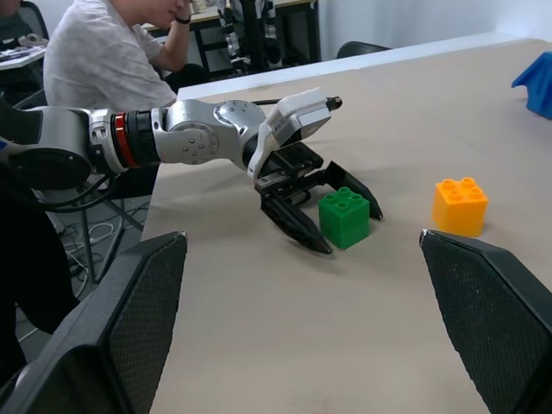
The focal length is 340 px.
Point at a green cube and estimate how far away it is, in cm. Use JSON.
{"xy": [343, 211], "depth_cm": 27.2}
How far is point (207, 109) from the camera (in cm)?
34.6
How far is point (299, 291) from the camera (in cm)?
25.8
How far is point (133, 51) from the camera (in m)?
0.862
